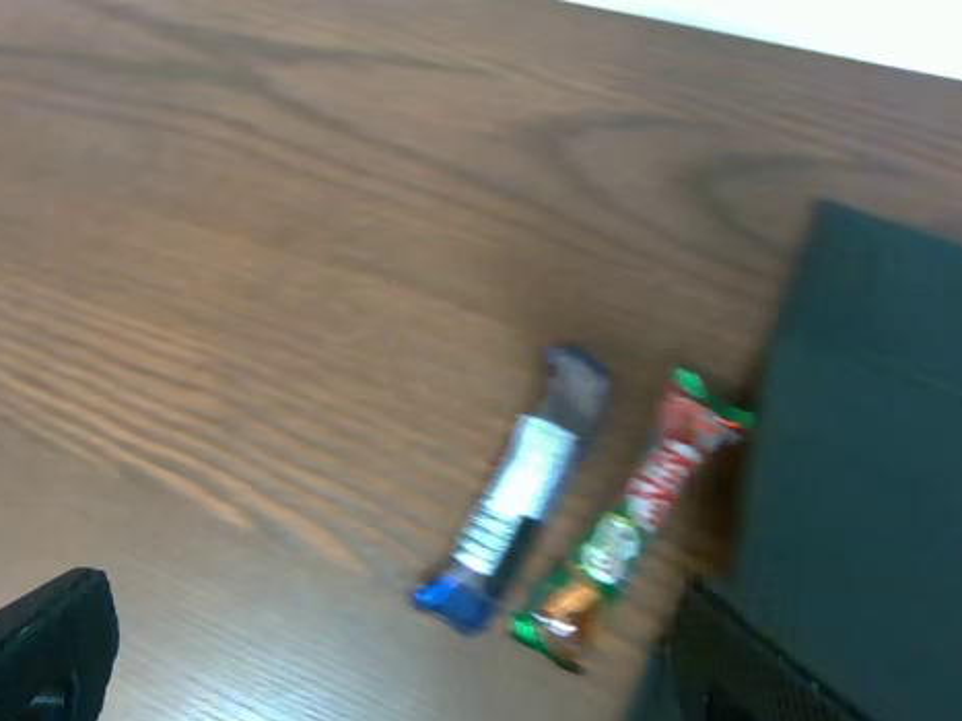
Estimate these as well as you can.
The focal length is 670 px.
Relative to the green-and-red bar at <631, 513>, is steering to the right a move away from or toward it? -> Toward
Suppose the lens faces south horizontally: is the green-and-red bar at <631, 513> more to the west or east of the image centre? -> West
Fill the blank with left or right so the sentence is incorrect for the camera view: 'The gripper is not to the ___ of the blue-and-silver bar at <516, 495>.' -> Left
